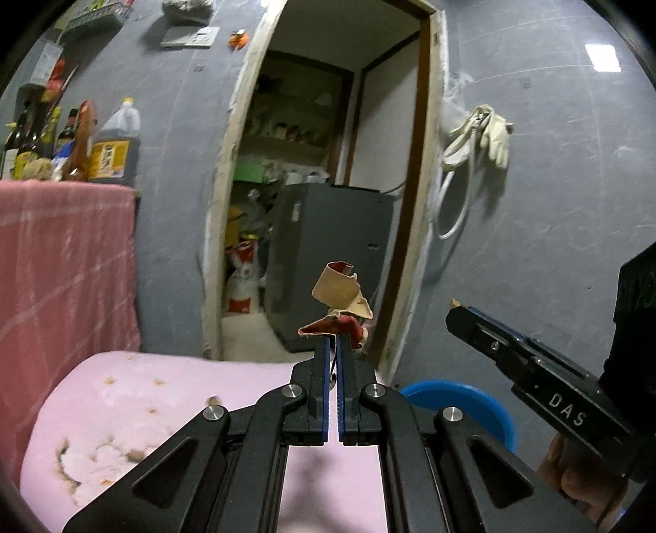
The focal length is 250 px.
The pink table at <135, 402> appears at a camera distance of 0.19 metres.
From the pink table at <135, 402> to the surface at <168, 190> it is 0.54 metres.
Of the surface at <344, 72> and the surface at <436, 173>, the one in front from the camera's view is the surface at <436, 173>.
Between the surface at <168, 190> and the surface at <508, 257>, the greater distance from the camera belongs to the surface at <508, 257>.
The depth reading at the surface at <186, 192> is 0.56 metres.
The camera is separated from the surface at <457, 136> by 0.71 metres.
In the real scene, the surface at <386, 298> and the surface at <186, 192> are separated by 0.85 metres, point to point.
